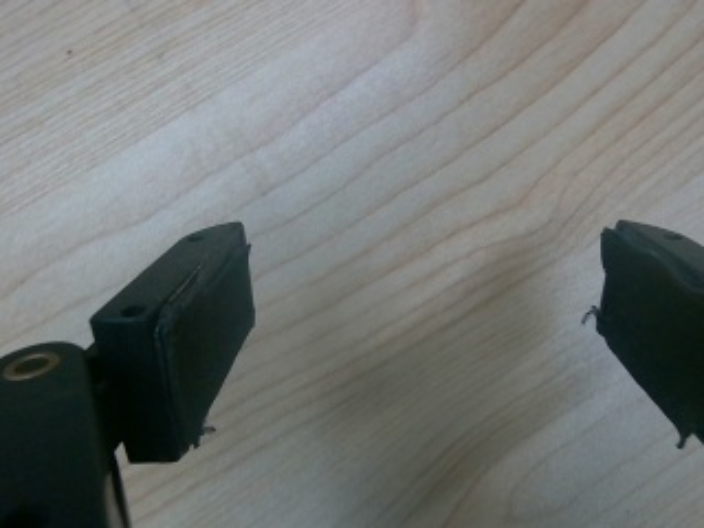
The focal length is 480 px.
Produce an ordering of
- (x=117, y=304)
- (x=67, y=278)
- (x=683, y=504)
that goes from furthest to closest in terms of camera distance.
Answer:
(x=67, y=278), (x=683, y=504), (x=117, y=304)

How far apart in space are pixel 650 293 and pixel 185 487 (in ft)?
0.379

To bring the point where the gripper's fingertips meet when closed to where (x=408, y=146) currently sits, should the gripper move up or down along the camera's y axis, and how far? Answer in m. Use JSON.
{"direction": "up", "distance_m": 0.039}

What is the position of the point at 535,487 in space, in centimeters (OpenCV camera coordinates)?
(4.6, 5.6, 11.4)

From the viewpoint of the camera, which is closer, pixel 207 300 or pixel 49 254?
pixel 207 300

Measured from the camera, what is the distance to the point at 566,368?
0.382ft

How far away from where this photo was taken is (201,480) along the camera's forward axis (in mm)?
123

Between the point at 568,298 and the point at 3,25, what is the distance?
170 millimetres

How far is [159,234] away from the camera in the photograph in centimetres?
13.0

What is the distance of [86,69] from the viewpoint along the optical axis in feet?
0.449

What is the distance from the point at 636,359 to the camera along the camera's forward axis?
0.085 metres

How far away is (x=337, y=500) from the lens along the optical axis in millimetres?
119

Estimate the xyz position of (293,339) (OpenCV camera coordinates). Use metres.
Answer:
(-0.015, 0.019, 0.124)

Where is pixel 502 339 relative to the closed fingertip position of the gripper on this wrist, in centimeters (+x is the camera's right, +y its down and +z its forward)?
(1.8, 1.2, 0.7)

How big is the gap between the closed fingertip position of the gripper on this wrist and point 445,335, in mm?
14

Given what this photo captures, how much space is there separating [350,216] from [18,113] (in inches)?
3.74

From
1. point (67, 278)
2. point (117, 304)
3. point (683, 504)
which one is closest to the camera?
point (117, 304)

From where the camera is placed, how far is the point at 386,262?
0.406ft

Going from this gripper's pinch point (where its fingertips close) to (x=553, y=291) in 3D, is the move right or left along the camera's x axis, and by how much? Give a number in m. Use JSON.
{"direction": "right", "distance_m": 0.032}

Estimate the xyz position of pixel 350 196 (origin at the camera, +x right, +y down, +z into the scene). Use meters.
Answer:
(0.000, -0.018, 0.126)

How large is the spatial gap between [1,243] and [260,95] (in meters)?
0.079

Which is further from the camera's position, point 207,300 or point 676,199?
point 676,199

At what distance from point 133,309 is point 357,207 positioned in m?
0.066

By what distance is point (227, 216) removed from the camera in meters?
0.129

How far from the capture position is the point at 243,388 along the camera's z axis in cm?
12.4

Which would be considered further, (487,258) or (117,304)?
(487,258)

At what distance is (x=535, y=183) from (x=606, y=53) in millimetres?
42
